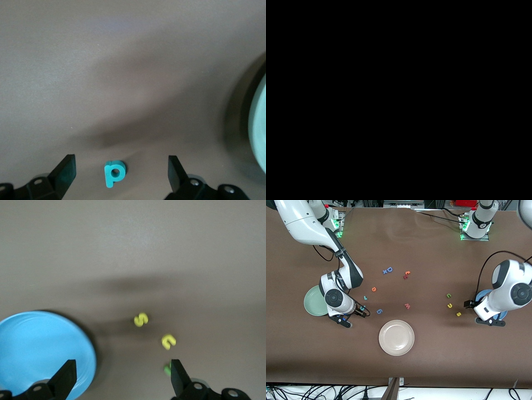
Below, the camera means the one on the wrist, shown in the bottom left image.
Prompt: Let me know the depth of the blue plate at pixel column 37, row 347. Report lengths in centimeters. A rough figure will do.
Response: 31 centimeters

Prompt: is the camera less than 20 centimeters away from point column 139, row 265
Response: No

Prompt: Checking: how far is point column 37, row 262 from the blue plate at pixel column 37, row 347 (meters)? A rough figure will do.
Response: 0.16 meters

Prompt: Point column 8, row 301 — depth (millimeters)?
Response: 293 millimeters

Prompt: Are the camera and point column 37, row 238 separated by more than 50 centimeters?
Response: No

